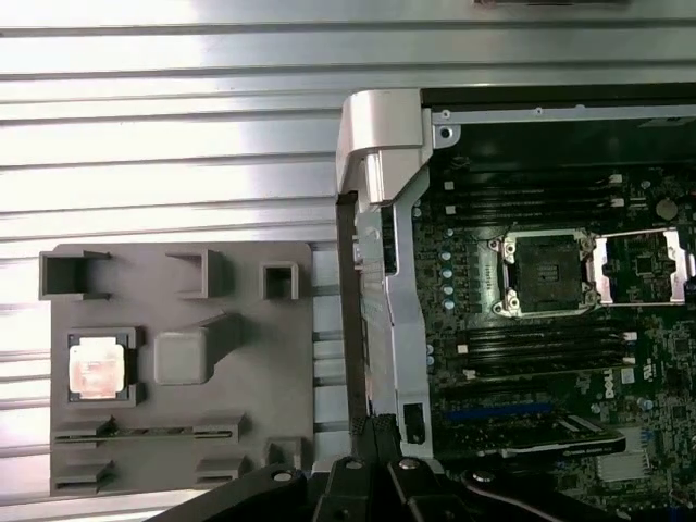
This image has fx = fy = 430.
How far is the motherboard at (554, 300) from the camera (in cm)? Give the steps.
True span: about 26.5 cm
Endpoints: (554, 172), (554, 479)
Span in the image = 479 - 172 = 307 px
Depth = focal length * true span / span in the image = 430 * 26.5 / 307 = 37.1 cm
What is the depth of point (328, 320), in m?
0.38
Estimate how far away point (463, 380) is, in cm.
36.5
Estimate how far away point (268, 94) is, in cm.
38.3
